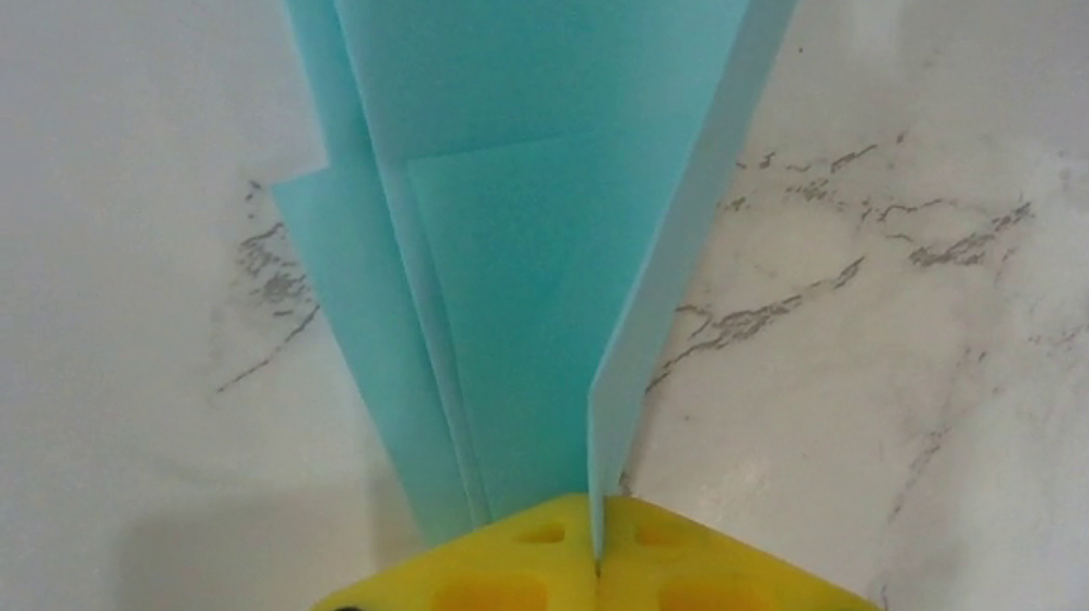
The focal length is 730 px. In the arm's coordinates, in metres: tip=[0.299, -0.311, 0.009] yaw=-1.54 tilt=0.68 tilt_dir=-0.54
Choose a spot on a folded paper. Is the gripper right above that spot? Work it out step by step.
Folded paper: at (539, 91)
Spot straight below the gripper: (599, 537)
Error right in the picture ≈ -0.008 m
Error up in the picture ≈ 0.058 m
Picture right, in the arm's axes = (cos(yaw), sin(yaw)) = (cos(-1.54), sin(-1.54)) = (0.031, -1.000)
Picture up, in the arm's axes = (-sin(yaw), cos(yaw)) = (1.000, 0.031)
Move = error right × picture right + error up × picture up = -0.008 × (0.031, -1.000) + 0.058 × (1.000, 0.031) = (0.058, 0.010) m
Target = tip + move = (0.299, -0.311) + (0.058, 0.010) = (0.357, -0.301) m
Distance to move = √(0.058² + 0.010²) = 0.059 m
Lined up (within 0.02 m)? 0.059 ≥ 0.02, so no
